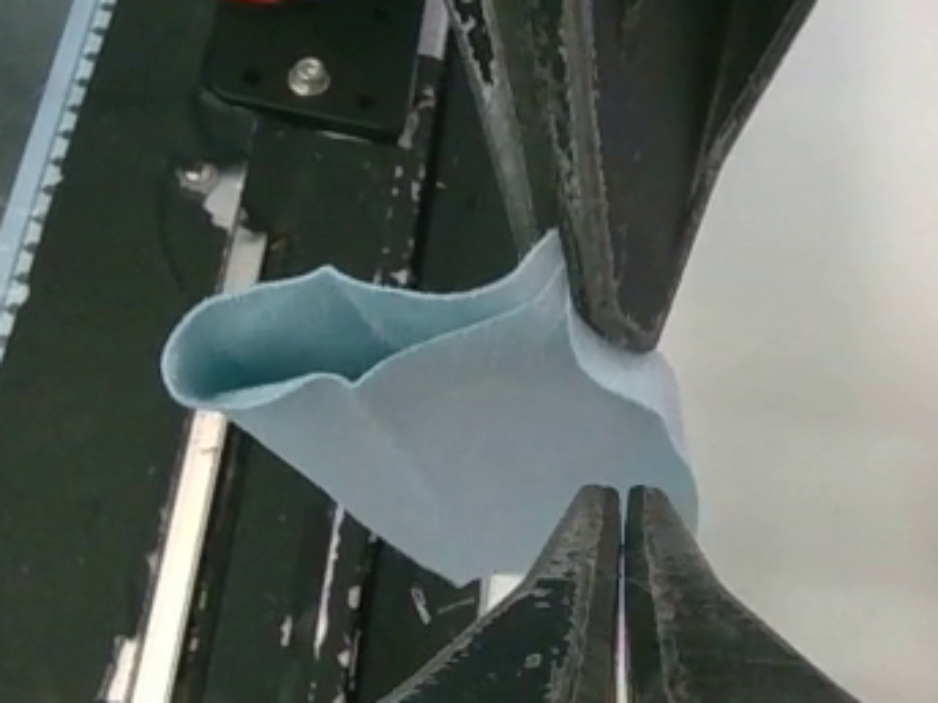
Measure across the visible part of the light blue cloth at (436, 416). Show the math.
Actual size ≈ 5.1 cm
Edges: (267, 446), (673, 376)
Size in the image = √((673 − 267)² + (446 − 376)²) = 412 px
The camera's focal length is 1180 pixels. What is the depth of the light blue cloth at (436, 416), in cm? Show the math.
Depth = focal length × actual size ÷ size in the image = 1180 × 5.1 ÷ 412 = 14.6 cm
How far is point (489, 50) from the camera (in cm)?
13.6
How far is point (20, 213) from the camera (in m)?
0.372
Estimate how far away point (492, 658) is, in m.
0.091
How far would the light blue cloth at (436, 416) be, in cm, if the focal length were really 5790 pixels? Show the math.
Depth = focal length × actual size ÷ size in the image = 5790 × 5.1 ÷ 412 = 71.7 cm
